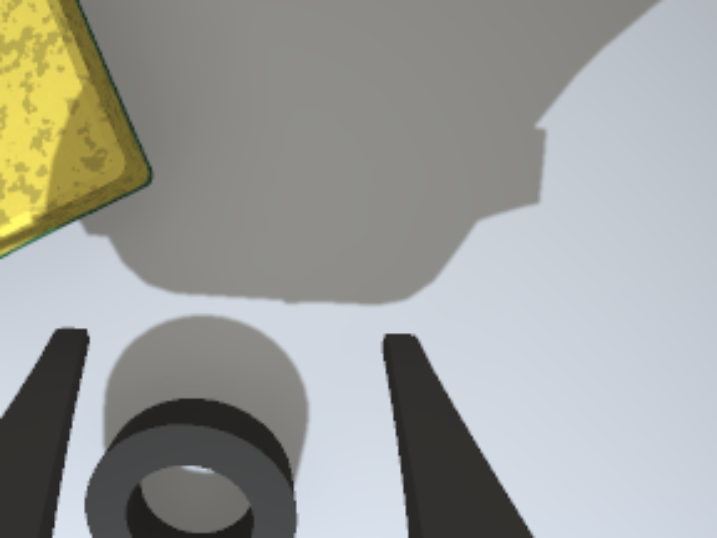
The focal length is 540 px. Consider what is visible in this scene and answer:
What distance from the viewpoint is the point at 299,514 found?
142 mm

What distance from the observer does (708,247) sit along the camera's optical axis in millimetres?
161

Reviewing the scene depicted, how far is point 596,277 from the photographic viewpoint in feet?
0.498

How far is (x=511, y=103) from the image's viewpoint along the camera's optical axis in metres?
0.142

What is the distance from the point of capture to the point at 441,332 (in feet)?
0.471

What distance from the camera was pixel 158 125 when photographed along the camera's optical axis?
0.125 m

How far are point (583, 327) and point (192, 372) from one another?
113 mm

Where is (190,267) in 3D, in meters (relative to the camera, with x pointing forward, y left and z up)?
(0.130, 0.042, 0.000)

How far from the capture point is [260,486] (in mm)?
119

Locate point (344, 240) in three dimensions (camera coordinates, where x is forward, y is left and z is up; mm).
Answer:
(136, 3, 7)

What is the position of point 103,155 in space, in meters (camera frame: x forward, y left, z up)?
(0.093, 0.048, 0.022)

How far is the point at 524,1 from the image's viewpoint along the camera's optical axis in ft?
0.462

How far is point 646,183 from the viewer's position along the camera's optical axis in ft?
0.502
